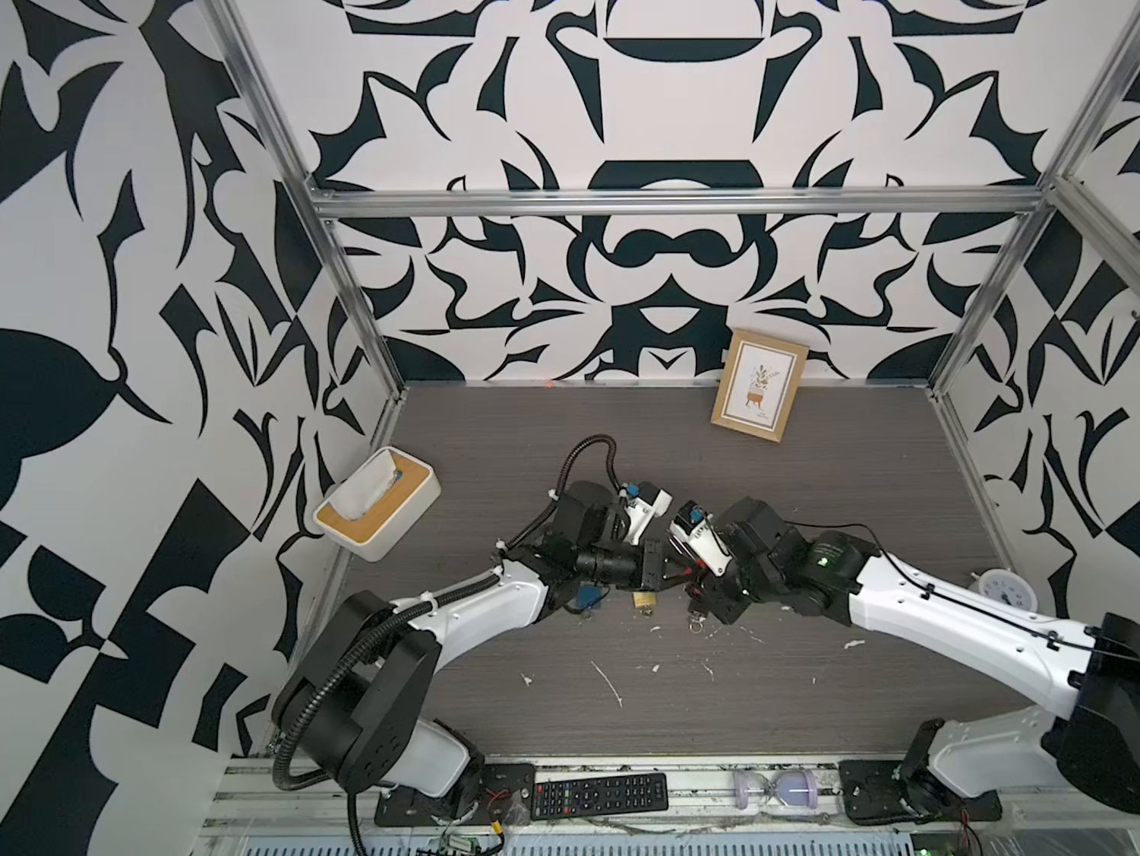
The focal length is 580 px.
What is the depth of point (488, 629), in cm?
56.7
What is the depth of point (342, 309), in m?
1.09
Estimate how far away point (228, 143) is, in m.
0.79
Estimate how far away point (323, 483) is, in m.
1.02
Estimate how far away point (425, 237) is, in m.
1.02
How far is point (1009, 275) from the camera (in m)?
1.04
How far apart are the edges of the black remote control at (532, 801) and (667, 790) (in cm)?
17.3
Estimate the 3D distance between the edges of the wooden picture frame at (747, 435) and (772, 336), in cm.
20.1
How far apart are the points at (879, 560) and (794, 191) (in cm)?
68.0
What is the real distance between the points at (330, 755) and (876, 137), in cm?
103.5
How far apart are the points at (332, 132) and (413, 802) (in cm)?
96.7
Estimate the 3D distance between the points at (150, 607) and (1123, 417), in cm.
126.7
